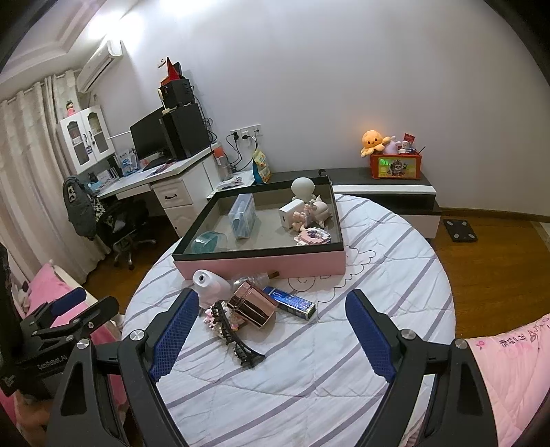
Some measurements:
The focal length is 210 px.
distance camera point (308, 98)
(Unit: cm) Just the number.
112.7
How far is the blue box @ (290, 303) from where the picture was taken, in cm? Just the number.
26.0
How far into the scene is the white striped cloth @ (309, 378), counting from the camera, in cm? Just the number.
18.4
depth of point (422, 99)
(Unit: cm) Just the number.
86.5
Which is farther from the spot the photo was taken from, the low cabinet @ (384, 189) or the cup @ (254, 305)?
low cabinet
Length of the straight line joining point (184, 151) and the blue box @ (290, 303), in cm? Just the number.
131.9
